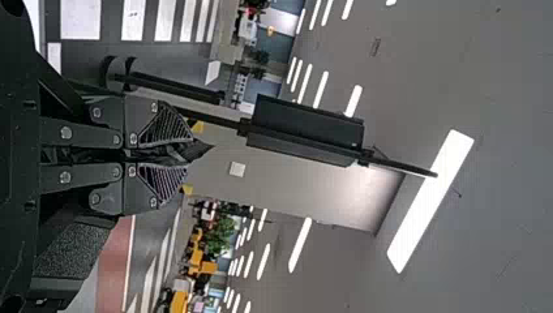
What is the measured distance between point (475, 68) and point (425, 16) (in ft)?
3.703

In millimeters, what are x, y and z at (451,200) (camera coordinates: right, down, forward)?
(1235, 320, 1982)

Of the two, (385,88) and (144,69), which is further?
(385,88)

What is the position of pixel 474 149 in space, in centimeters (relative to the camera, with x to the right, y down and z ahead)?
(133.8, -3.9, 190.3)

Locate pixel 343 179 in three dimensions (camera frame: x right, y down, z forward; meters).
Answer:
(0.598, 0.219, 2.542)

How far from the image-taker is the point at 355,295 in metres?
2.893

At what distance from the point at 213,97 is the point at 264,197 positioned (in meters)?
0.984

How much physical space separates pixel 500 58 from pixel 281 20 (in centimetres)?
1013.2

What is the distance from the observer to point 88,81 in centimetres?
189.8

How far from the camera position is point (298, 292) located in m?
4.615

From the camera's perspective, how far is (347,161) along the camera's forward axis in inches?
69.75

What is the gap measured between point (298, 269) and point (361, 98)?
3055 millimetres

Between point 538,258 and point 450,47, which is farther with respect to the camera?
point 450,47

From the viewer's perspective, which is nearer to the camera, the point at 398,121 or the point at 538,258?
the point at 538,258

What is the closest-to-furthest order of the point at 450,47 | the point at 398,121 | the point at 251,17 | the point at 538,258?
the point at 538,258
the point at 450,47
the point at 398,121
the point at 251,17

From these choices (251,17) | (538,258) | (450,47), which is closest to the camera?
(538,258)

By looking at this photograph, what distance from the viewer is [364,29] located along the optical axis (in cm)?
453.8

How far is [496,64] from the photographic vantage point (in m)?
1.904

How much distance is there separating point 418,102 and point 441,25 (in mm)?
729

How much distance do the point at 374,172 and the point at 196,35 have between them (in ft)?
11.476

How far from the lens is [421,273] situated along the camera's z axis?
6.824 feet

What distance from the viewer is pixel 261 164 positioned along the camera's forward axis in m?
2.442

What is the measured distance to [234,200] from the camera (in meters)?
2.535
